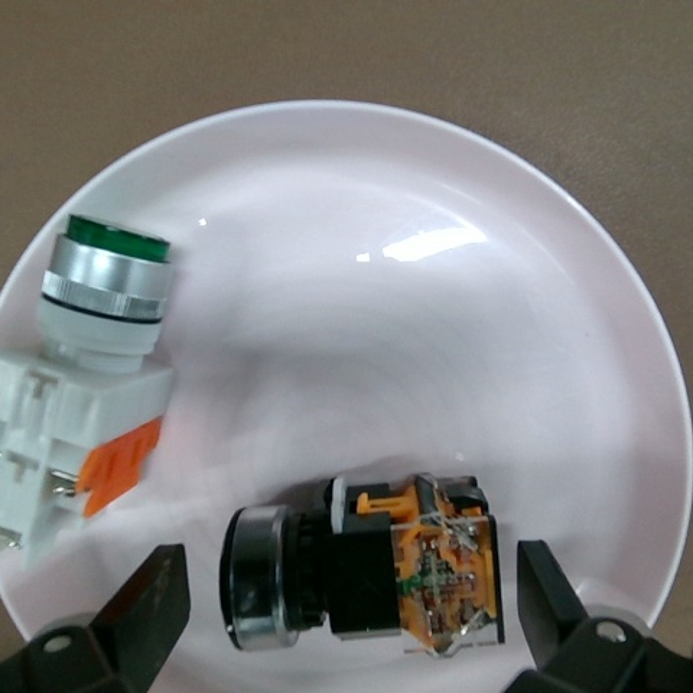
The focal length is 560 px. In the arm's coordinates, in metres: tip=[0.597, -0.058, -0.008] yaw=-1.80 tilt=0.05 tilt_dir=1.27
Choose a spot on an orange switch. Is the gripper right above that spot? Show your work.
Orange switch: pixel (371, 571)
Going straight down, the gripper lands at: (351, 552)
Offset right in the image ~ 0.008 m
Offset up in the image ~ 0.009 m (as if seen from straight overhead; perspective puts the point's pixel below the landing spot)
Image right, in the arm's axes = (cos(yaw), sin(yaw)) = (cos(-1.80), sin(-1.80)) = (-0.227, -0.974)
Image up, in the arm's axes = (-sin(yaw), cos(yaw)) = (0.974, -0.227)
Move = offset right * image right + offset up * image up = 0.008 * (-0.227, -0.974) + 0.009 * (0.974, -0.227) = (0.007, -0.010) m
Goal = tip + move = (0.597, -0.058) + (0.007, -0.010) = (0.604, -0.068) m
Distance to move = sqrt(0.007**2 + (-0.010)**2) = 0.012 m
Lined up (within 0.02 m)? 0.012 < 0.02, so yes
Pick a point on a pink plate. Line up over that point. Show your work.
Pink plate: pixel (602, 275)
Going straight down, the gripper lands at: (351, 552)
Offset right in the image ~ 0.066 m
Offset up in the image ~ 0.080 m
Image right, in the arm's axes = (cos(yaw), sin(yaw)) = (cos(-1.80), sin(-1.80)) = (-0.227, -0.974)
Image up, in the arm's axes = (-sin(yaw), cos(yaw)) = (0.974, -0.227)
Move = offset right * image right + offset up * image up = 0.066 * (-0.227, -0.974) + 0.080 * (0.974, -0.227) = (0.063, -0.082) m
Goal = tip + move = (0.597, -0.058) + (0.063, -0.082) = (0.660, -0.140) m
Distance to move = sqrt(0.063**2 + (-0.082)**2) = 0.103 m
Lined up already (within 0.02 m)? 0.103 >= 0.02, so no
